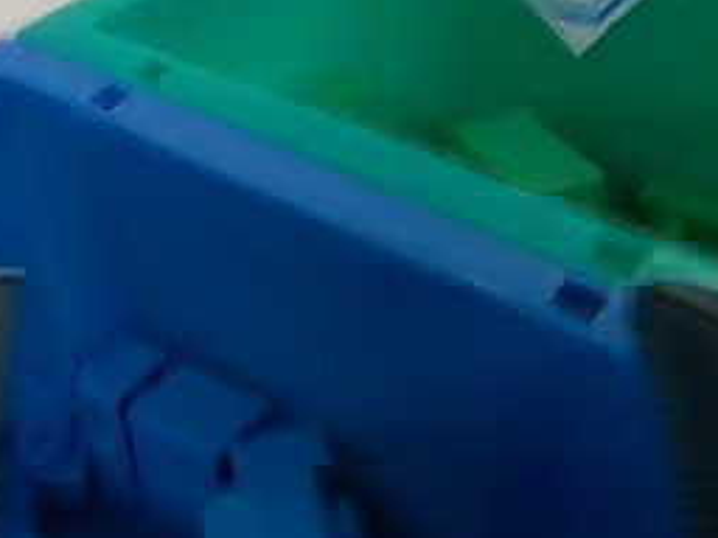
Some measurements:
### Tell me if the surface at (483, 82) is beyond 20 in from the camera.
no

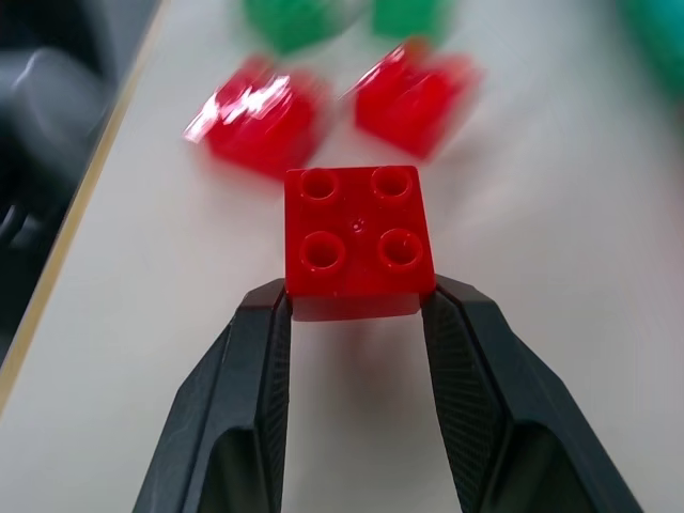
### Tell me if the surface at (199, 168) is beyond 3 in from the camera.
yes

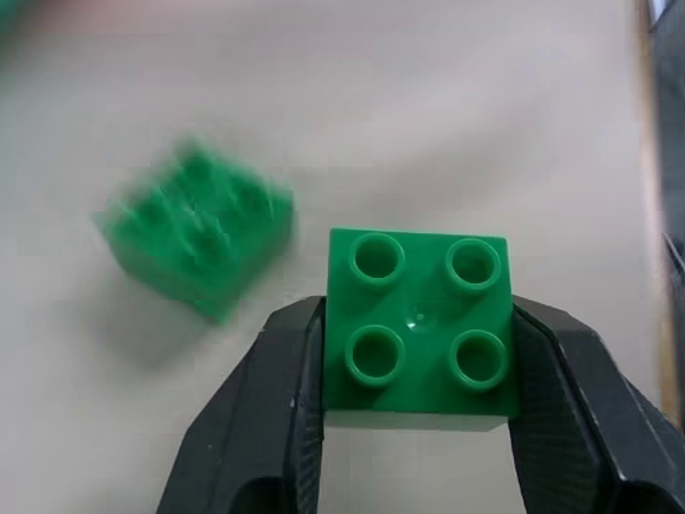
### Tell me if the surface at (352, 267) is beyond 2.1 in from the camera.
yes

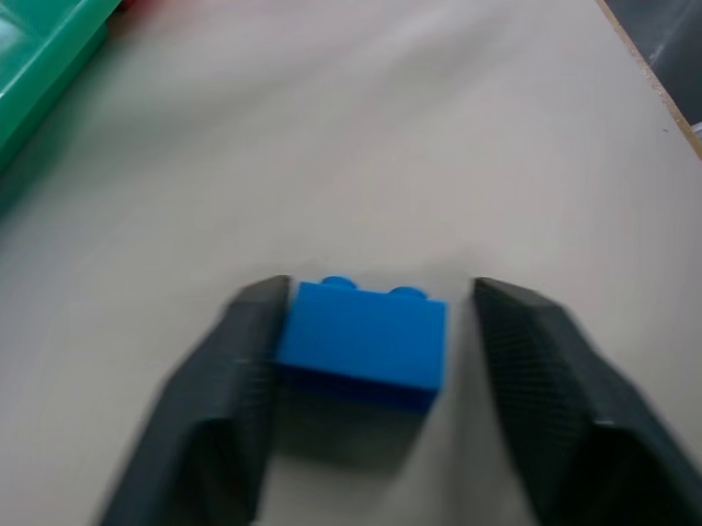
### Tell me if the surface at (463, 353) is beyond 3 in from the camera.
yes

